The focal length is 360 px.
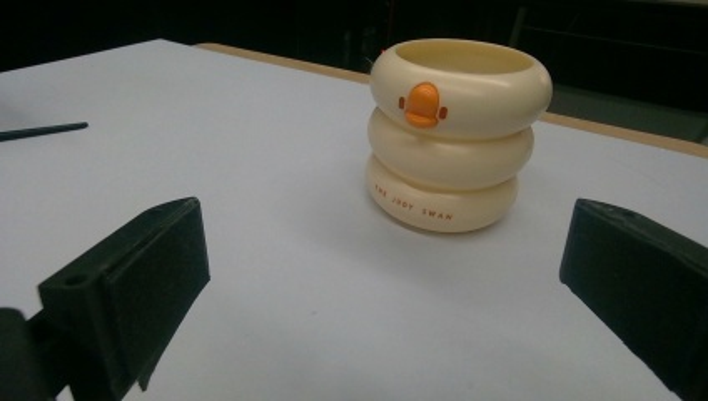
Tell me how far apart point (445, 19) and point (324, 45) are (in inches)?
23.13

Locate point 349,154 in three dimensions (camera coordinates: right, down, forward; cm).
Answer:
(-0.3, -3.9, 31.4)

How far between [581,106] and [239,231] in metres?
1.639

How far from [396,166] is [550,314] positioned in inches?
4.41

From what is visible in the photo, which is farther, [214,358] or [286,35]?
[286,35]

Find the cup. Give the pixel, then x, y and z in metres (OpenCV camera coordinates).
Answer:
[455, 136], at (0.052, -0.033, 0.187)

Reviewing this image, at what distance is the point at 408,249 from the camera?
22.0 centimetres

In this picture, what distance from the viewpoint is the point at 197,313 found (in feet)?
0.588

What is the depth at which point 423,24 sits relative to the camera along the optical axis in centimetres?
176.1

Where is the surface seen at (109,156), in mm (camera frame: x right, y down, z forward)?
(-203, -36, 299)

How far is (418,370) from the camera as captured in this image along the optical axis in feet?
0.520

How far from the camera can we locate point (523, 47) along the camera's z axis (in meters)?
1.463

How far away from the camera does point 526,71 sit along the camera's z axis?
18.7cm

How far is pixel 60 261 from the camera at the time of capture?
204 millimetres

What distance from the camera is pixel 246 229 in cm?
23.1

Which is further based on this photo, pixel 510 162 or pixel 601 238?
pixel 510 162

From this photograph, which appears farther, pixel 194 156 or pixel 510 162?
pixel 194 156
